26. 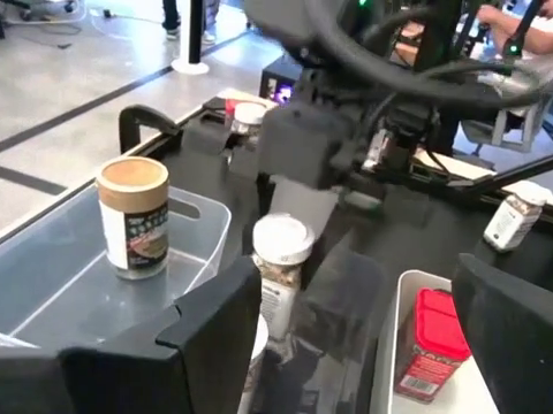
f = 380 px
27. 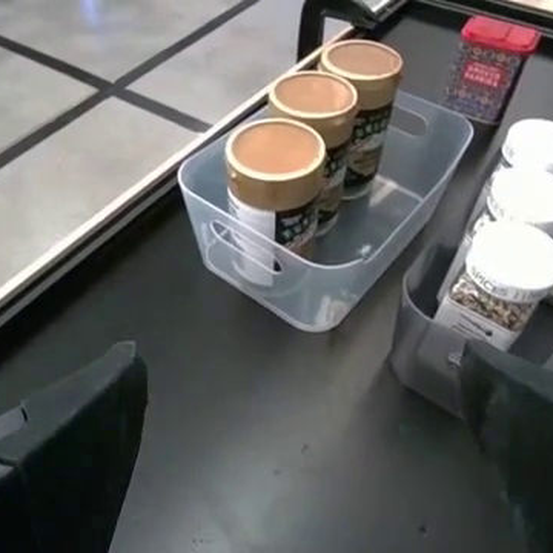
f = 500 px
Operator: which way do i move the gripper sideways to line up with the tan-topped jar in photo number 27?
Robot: right
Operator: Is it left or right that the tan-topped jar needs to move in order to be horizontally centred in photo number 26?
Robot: right
